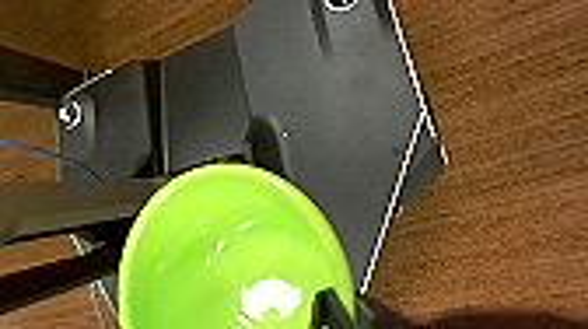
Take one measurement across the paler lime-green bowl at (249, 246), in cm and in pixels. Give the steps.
Physical size ≈ 10.3 cm
Opposite edges: (124, 246), (341, 246)
Apparent size = 341 - 124 = 217 px
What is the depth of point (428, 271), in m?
0.61
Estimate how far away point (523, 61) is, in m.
0.59
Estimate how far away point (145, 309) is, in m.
0.15
